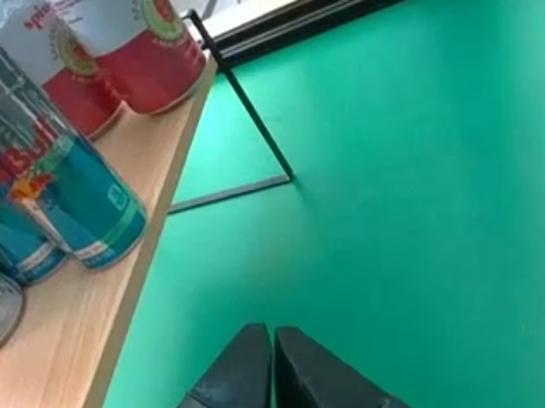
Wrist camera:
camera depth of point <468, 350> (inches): 14
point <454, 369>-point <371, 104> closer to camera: point <454, 369>
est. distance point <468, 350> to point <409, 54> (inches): 13
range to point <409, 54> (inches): 23
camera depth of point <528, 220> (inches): 15
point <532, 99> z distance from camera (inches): 18
